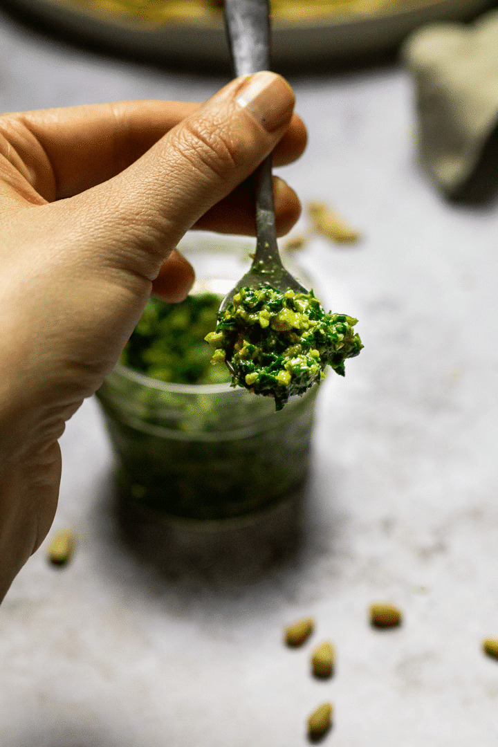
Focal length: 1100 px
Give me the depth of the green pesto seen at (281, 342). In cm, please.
27.4
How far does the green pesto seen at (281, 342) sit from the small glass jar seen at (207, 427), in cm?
6.2
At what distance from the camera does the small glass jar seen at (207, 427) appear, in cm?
32.7
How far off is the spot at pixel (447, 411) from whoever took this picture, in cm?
38.8
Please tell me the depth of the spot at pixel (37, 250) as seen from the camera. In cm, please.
26.4
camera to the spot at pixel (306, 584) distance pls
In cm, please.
34.7
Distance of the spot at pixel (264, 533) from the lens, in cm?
36.1
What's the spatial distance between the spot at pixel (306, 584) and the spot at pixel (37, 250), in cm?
14.4
